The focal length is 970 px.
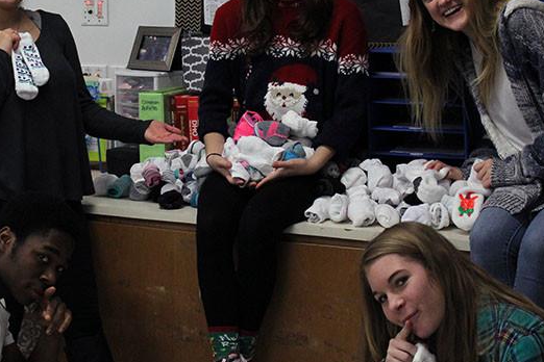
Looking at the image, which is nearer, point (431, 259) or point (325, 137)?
point (431, 259)

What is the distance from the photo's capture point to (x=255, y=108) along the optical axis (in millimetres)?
2541

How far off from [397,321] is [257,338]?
2.63ft

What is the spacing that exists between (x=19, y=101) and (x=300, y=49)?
2.39 ft

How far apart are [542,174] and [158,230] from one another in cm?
96

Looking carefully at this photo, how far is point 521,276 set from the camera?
6.90 feet

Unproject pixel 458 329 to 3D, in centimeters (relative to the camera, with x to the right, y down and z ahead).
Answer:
(31, 25, 166)

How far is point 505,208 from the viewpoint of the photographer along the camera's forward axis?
2.16 metres

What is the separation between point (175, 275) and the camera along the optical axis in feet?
8.27

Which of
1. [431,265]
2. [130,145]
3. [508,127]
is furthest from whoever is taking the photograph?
[130,145]

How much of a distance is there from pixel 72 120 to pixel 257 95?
1.59ft

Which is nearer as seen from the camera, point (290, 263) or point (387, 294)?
point (387, 294)

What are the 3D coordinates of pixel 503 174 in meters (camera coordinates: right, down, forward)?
(0.53, -0.02, 2.26)

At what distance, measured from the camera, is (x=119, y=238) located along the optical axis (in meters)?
2.57

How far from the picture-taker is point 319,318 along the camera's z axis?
2.38m

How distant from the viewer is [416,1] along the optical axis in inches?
91.8

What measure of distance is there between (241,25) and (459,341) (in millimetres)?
1169

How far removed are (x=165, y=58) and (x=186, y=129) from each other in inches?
10.6

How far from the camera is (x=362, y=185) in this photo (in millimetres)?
2455

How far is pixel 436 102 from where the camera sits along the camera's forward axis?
2416 millimetres

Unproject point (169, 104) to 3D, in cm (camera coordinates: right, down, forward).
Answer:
(-31, -23, 294)

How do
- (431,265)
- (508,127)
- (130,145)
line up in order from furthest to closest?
(130,145), (508,127), (431,265)

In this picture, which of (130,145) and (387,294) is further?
(130,145)
